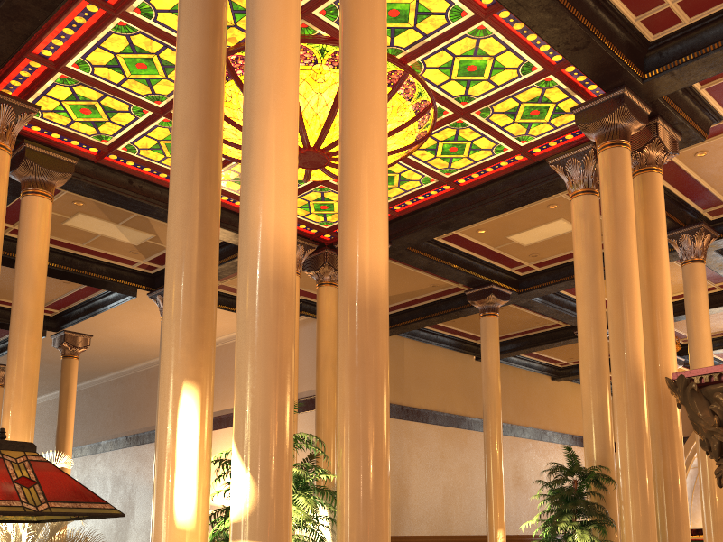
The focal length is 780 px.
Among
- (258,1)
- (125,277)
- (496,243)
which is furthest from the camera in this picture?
(125,277)

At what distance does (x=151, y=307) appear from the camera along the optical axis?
685 inches

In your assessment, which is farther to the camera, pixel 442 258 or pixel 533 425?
pixel 533 425

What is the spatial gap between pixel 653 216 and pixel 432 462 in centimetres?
1072

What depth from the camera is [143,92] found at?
9.41m

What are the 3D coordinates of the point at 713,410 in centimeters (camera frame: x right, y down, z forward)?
(75, 29, 160)

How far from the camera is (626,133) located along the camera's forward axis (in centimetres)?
885

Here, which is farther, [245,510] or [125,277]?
[125,277]

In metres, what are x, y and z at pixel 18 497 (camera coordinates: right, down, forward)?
(-0.56, 0.38, 1.29)

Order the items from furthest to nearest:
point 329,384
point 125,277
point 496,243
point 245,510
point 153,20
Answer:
point 125,277
point 496,243
point 329,384
point 153,20
point 245,510

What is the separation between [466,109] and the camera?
968 centimetres

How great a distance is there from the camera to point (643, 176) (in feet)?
30.7

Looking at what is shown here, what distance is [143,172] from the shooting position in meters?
11.2

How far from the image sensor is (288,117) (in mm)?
5087

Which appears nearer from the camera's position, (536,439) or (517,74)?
(517,74)

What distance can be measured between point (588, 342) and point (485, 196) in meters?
3.12

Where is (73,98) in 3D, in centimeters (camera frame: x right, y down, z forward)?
(-329, -191, 954)

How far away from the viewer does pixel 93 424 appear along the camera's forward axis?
2359 centimetres

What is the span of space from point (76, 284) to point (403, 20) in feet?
32.2

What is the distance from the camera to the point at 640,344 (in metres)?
8.03

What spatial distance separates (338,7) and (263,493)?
533 cm

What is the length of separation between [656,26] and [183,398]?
20.3ft

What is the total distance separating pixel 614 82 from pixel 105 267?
373 inches
